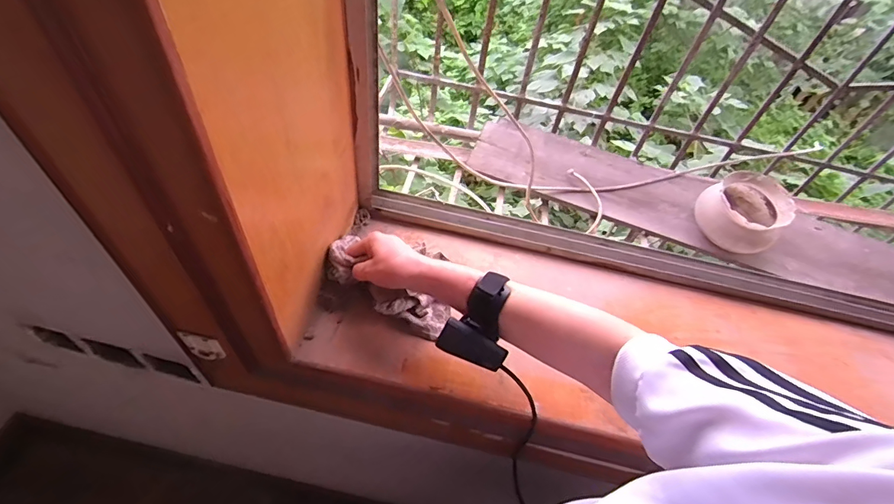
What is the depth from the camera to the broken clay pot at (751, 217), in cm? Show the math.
Edges: (693, 209), (797, 209)
Actual span across the line of sight ≈ 20.5 cm
Span in the image = 797 − 693 = 104 px
Focal length ≈ 440 px
Distance from the camera = focal length × actual span / span in the image = 440 × 20.5 / 104 = 86.7 cm
